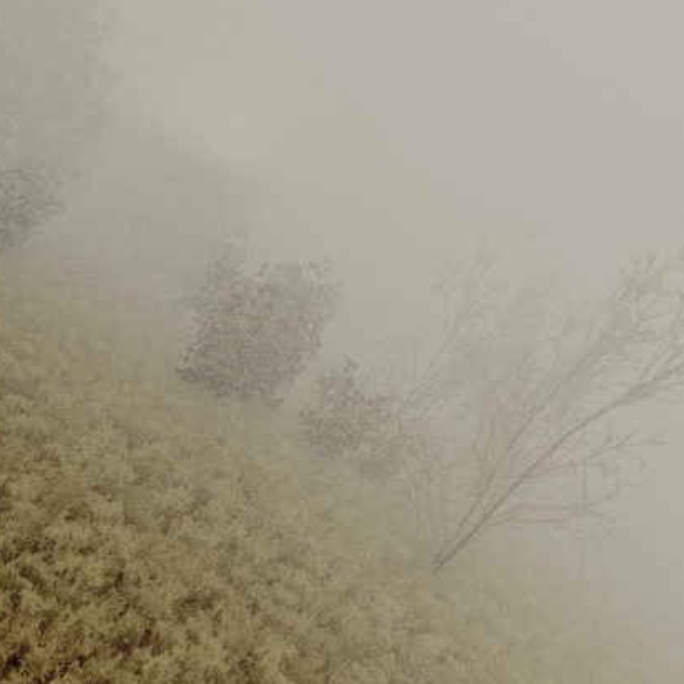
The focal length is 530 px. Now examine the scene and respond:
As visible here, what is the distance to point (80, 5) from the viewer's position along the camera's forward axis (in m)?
27.4

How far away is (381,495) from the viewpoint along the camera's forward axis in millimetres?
19792

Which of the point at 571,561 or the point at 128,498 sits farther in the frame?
the point at 571,561

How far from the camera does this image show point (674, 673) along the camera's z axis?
64.9ft

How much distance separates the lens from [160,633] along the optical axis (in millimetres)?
6545

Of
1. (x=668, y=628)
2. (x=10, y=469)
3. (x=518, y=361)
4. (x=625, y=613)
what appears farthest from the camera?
(x=668, y=628)

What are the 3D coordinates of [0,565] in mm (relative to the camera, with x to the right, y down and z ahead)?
(-4266, 2800, 6042)

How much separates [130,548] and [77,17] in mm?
31620

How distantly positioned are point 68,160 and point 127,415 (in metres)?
30.1

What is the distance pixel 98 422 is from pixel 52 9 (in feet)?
89.5

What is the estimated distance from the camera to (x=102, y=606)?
584 centimetres

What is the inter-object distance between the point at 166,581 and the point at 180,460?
17.1 feet

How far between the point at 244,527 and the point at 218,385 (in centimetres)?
983

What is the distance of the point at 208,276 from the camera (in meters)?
25.0

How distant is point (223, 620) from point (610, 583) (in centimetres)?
2915

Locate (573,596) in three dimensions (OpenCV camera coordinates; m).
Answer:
(9.05, 10.25, 22.50)

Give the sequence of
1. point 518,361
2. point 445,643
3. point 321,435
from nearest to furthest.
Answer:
point 445,643
point 518,361
point 321,435

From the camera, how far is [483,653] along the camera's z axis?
1154 cm

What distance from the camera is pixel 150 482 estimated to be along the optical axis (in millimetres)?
10350

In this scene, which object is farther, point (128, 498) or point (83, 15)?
point (83, 15)

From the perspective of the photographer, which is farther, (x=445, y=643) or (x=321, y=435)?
(x=321, y=435)

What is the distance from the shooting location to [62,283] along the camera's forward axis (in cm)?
2329

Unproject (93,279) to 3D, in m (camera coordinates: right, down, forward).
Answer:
(-15.38, -3.79, 31.00)
